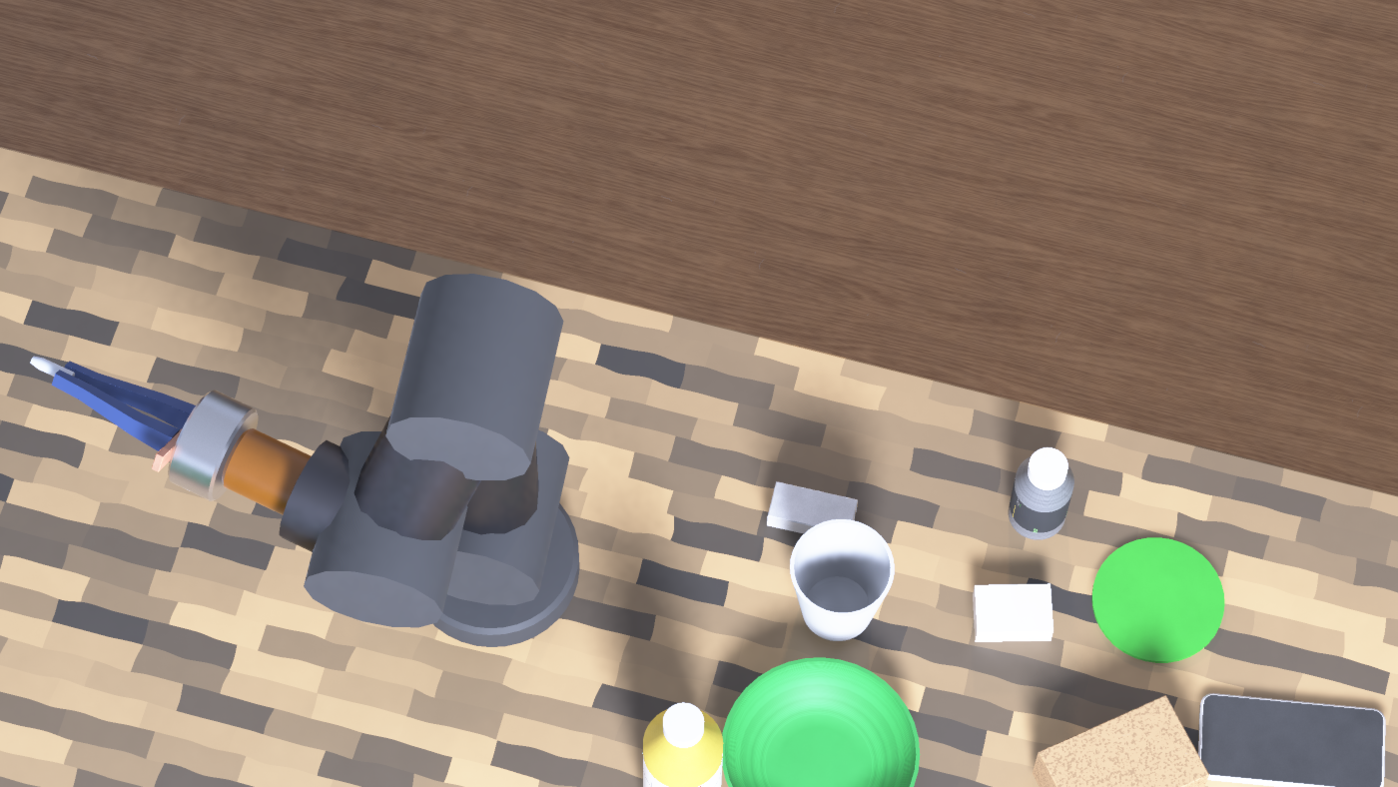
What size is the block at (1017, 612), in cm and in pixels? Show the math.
Actual size: about 6.0 cm
Edges: (974, 613), (1052, 612)
Apparent size = sqrt((1052 - 974)^2 + (613 - 612)^2) = 78 px
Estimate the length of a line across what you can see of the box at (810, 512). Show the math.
Actual size: about 5.6 cm
Edges: (771, 503), (841, 519)
Apparent size = sqrt((841 - 771)^2 + (519 - 503)^2) = 72 px
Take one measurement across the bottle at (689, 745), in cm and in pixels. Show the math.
Actual size: about 5.8 cm
Edges: (643, 745), (722, 745)
Apparent size = 722 - 643 = 79 px
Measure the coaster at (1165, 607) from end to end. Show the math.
Actual size: about 10.3 cm
Edges: (1111, 553), (1205, 647)
Apparent size = sqrt((1205 - 1111)^2 + (647 - 553)^2) = 133 px
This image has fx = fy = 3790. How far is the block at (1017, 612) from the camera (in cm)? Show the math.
Distance = focal length * actual size / apparent size = 3790 * 6.0 / 78 = 291.5 cm
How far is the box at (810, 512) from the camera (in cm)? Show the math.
Distance = focal length * actual size / apparent size = 3790 * 5.6 / 72 = 294.8 cm
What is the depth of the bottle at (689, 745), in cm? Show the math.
Distance = focal length * actual size / apparent size = 3790 * 5.8 / 79 = 278.3 cm
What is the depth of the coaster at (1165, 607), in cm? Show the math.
Distance = focal length * actual size / apparent size = 3790 * 10.3 / 133 = 293.5 cm
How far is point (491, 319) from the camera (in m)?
2.605
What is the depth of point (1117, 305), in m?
3.790
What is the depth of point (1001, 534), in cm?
298.9
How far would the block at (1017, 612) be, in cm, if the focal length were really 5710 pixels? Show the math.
Distance = focal length * actual size / apparent size = 5710 * 6.0 / 78 = 439.2 cm
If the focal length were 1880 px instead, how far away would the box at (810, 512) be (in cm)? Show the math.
Distance = focal length * actual size / apparent size = 1880 * 5.6 / 72 = 146.2 cm
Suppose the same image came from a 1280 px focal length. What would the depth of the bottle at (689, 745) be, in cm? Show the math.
Distance = focal length * actual size / apparent size = 1280 * 5.8 / 79 = 94.0 cm
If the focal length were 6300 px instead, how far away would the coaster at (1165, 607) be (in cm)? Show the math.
Distance = focal length * actual size / apparent size = 6300 * 10.3 / 133 = 487.9 cm
